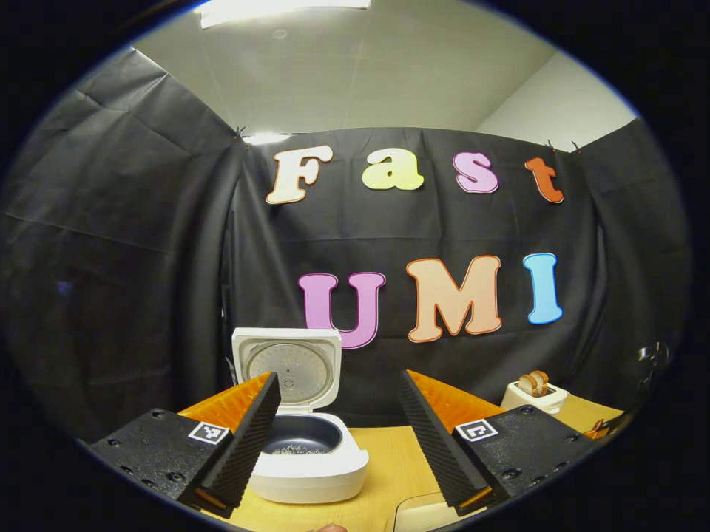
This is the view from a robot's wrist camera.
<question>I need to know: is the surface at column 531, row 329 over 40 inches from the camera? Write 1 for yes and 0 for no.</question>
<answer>0</answer>
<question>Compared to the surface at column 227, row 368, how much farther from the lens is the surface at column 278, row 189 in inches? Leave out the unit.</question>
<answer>8.0</answer>
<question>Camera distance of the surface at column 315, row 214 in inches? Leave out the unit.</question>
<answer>35.4</answer>
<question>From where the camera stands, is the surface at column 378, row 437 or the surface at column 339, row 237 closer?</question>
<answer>surface at column 378, row 437</answer>
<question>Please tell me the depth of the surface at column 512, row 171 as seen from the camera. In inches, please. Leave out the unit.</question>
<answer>32.8</answer>
